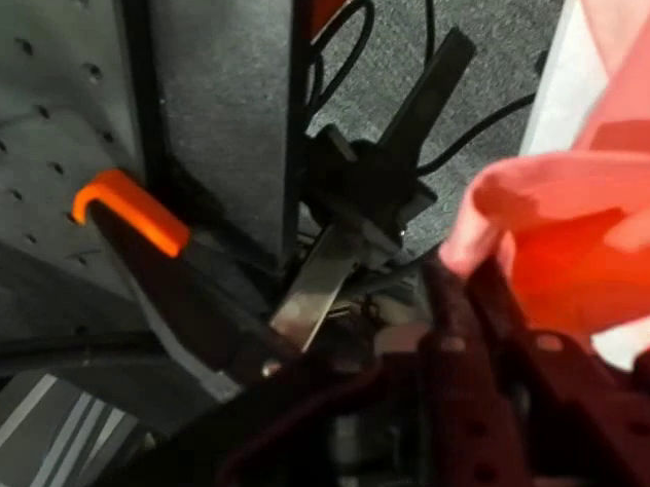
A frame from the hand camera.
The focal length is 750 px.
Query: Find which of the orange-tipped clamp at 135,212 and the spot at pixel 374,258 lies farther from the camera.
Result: I'd go with the spot at pixel 374,258.
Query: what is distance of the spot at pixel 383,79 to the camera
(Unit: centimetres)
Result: About 131.1 centimetres from the camera.
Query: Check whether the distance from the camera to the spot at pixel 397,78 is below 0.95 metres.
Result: No
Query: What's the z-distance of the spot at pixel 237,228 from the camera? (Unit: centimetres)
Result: Maybe 26.3 centimetres.
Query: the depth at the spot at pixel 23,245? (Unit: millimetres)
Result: It's 307 millimetres away.
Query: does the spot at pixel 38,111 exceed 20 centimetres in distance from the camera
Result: Yes
